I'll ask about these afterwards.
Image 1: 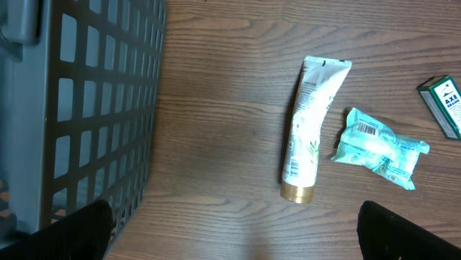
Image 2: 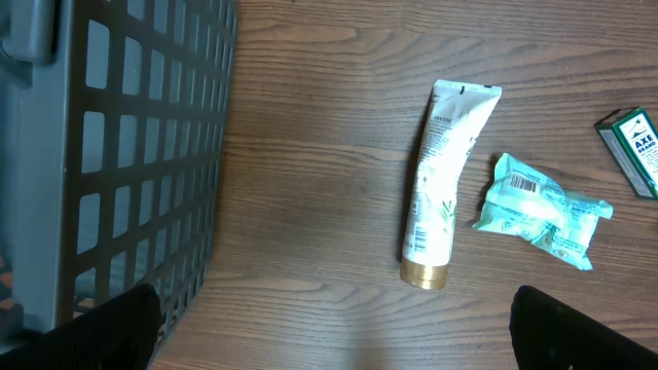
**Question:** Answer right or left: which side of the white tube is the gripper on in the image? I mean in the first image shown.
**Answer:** left

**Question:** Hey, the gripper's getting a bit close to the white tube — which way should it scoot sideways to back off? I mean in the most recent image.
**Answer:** left

